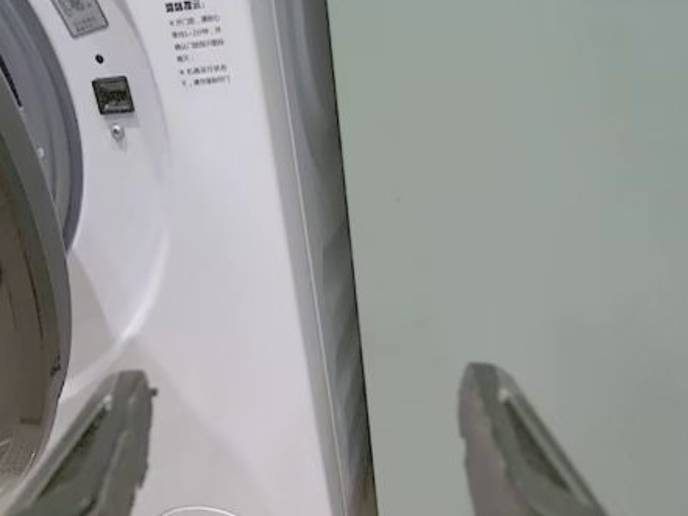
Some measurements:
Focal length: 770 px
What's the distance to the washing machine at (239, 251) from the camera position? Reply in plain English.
Approximately 48.8 centimetres.
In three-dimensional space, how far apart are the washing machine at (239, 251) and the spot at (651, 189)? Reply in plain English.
Just about 25.1 centimetres.
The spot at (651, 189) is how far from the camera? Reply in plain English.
The camera is 45.5 centimetres from the spot at (651, 189).
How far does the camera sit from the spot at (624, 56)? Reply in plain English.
About 41.8 centimetres from the camera.
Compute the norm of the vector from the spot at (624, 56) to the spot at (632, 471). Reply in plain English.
30.9 centimetres or so.
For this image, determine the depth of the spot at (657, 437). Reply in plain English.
Depth: 54.9 centimetres.
